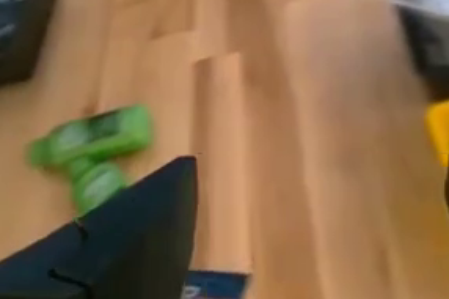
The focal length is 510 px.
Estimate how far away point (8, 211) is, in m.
0.397
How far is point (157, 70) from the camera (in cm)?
45.8
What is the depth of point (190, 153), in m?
0.395
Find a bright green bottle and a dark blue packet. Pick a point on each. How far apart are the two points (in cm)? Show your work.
Bright green bottle: pixel (101, 137), depth ≈ 39.2 cm
Dark blue packet: pixel (212, 288), depth ≈ 32.2 cm
Difference in the image plane ≈ 13.0 cm
Depth difference = 39.2 - 32.2 = 7.0 cm
Distance = √(difference in the image plane² + depth difference²) = √(13.0² + 7.0²) = 14.8 cm
